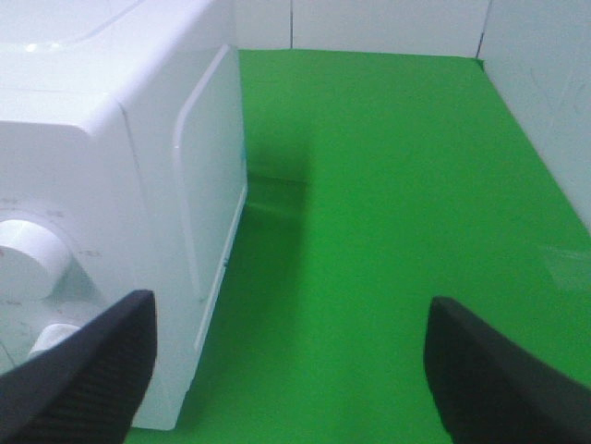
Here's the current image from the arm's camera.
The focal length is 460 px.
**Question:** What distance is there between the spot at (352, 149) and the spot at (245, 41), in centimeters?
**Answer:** The distance is about 36.7 cm.

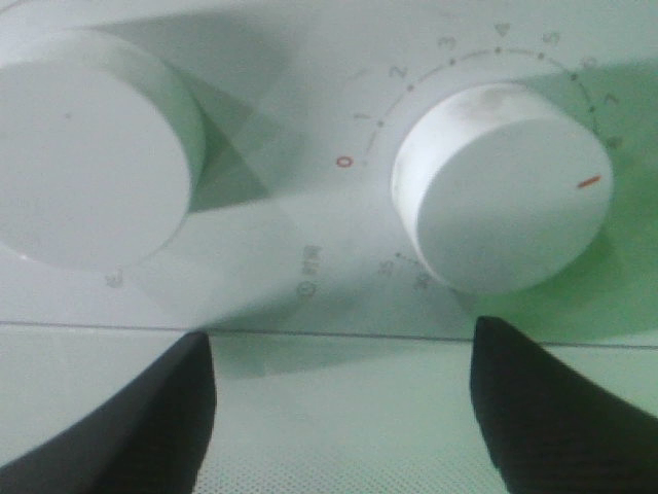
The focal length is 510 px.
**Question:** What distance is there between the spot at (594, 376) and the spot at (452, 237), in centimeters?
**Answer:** The distance is about 7.3 cm.

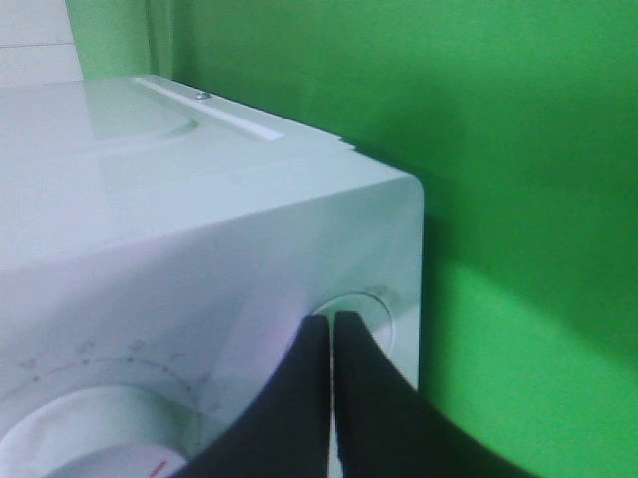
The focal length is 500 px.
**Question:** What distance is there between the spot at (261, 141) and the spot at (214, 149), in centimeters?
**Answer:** The distance is about 1.6 cm.

